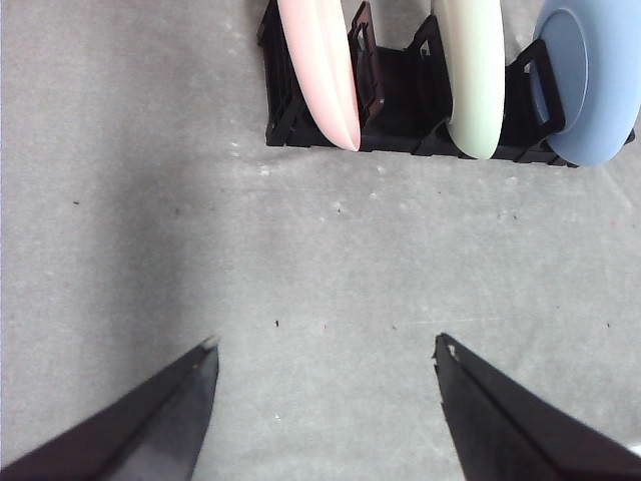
[request] What forward advance puts the fingertips level with the rack at 400,101? Report lengths in cm. A rough figure will do. Don't use digits.
[reply] forty centimetres
[request] Follow the gripper's pointing line: does it get within 4 centimetres of the rack at 400,101?
[reply] no
